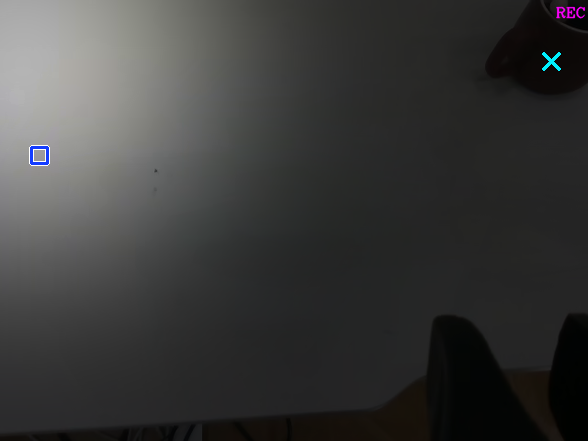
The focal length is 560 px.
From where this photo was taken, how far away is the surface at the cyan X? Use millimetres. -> 524 mm
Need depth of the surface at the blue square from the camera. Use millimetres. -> 543 mm
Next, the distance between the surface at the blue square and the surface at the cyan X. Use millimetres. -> 489 mm
